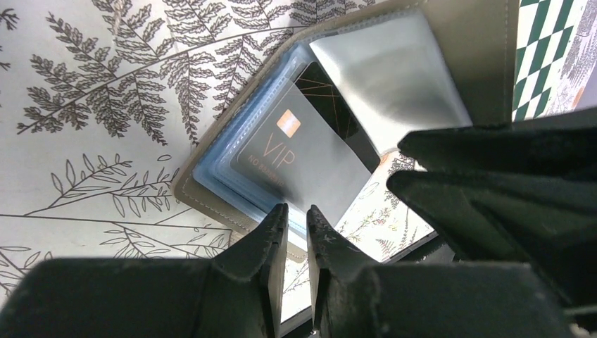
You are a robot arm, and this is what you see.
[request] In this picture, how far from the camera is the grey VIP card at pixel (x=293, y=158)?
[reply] 139 millimeters
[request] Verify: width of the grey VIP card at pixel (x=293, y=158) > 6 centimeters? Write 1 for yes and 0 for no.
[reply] 0
